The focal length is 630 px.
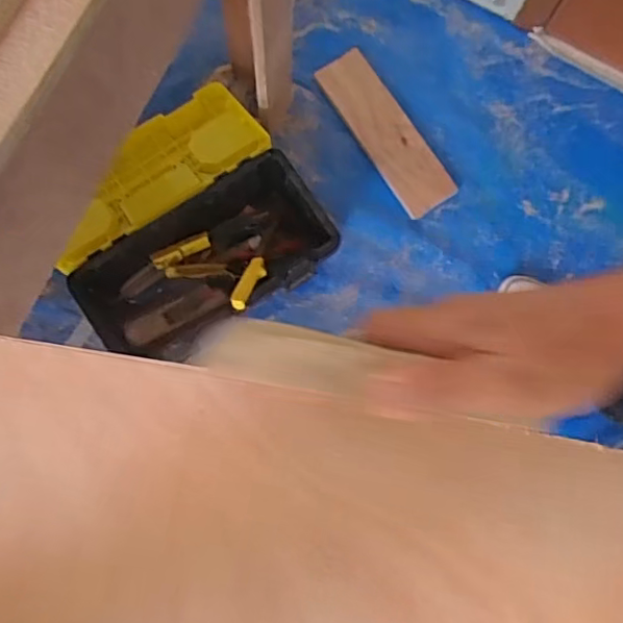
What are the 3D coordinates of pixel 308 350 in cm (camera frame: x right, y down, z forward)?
(-0.1, 1.9, 31.1)

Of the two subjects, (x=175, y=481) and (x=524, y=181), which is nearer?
(x=175, y=481)

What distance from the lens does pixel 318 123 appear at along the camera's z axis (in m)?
1.180

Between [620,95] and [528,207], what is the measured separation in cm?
30.0

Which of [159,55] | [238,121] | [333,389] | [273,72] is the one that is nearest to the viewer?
[333,389]

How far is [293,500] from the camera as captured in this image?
32.8 cm

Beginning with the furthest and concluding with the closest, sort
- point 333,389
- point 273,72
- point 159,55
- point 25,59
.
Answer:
point 273,72, point 159,55, point 25,59, point 333,389

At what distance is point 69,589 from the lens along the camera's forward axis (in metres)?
0.321

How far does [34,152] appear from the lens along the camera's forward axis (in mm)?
514

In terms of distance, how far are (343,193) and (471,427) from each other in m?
0.856

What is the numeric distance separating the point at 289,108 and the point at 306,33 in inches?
6.31

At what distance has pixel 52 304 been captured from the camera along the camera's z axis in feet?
3.494

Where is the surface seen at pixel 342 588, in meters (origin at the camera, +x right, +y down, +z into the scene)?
(0.016, 0.140, 0.321)

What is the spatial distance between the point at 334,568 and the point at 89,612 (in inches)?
4.96

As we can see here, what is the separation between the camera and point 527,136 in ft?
3.917

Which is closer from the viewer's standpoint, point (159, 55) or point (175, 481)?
point (175, 481)

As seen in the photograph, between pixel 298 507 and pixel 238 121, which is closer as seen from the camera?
pixel 298 507

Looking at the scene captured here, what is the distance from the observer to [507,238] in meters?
1.144

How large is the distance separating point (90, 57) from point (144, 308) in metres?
0.550

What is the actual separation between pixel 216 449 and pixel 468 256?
0.883 meters

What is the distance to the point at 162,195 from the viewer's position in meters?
1.069

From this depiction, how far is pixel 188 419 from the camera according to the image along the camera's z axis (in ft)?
1.098

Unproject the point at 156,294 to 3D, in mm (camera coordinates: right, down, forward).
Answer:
(-255, -28, 1042)
